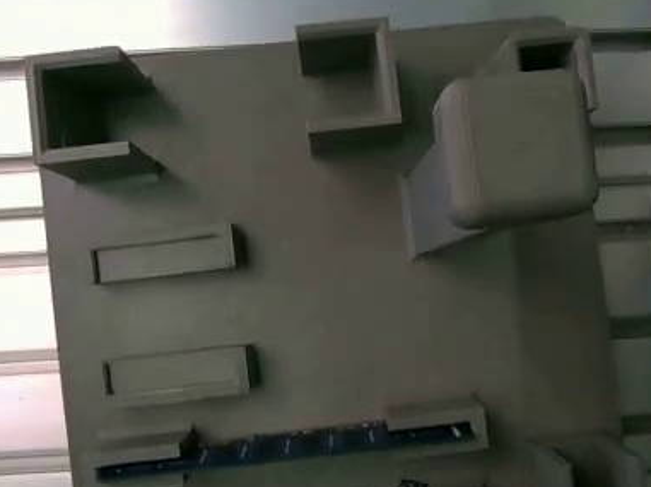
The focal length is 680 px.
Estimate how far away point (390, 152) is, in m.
0.270
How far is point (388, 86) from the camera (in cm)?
23.2
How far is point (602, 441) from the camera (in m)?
0.255
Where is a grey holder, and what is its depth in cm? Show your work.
Pixel: (508, 161)
Endpoints: (480, 73), (519, 222)
Span in pixels = √((519 - 480)² + (222 - 73)²) = 154 px
Physical span ≈ 3.0 cm
Distance = focal length × physical span / span in pixels = 680 × 3.0 / 154 = 13.2 cm
